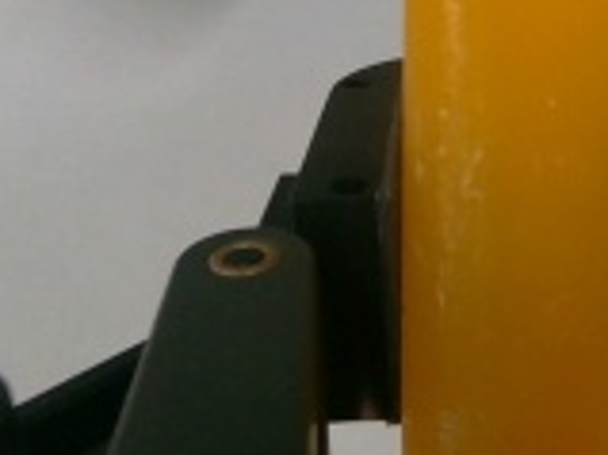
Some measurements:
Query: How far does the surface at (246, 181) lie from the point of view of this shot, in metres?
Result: 0.216 metres
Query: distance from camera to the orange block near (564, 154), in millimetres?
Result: 77 millimetres
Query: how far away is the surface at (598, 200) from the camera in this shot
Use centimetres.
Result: 7.6 centimetres
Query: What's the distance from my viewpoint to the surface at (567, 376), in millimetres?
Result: 75 millimetres
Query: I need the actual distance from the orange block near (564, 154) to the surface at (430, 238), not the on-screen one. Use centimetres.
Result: 1.5 centimetres
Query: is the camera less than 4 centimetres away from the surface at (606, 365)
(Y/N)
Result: N
